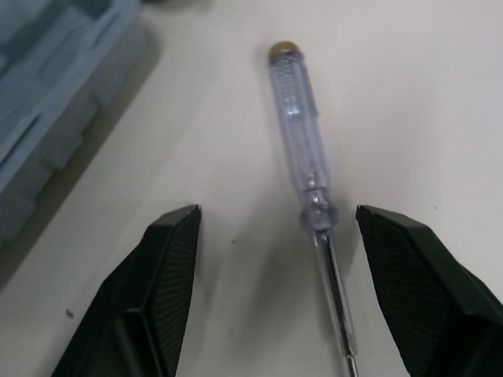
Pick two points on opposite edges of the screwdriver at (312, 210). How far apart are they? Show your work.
Real size ~ 1.1 cm
Edges: (301, 213), (334, 206)
Apparent size = sqrt((334 - 301)**2 + (213 - 206)**2) = 34 px
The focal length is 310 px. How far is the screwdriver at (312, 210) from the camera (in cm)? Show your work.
Distance from the camera = focal length * real size / apparent size = 310 * 1.1 / 34 = 10.0 cm
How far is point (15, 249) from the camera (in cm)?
9.3
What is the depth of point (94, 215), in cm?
9.8
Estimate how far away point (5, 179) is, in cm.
7.7
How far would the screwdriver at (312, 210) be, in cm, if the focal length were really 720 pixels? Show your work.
Distance from the camera = focal length * real size / apparent size = 720 * 1.1 / 34 = 23.3 cm
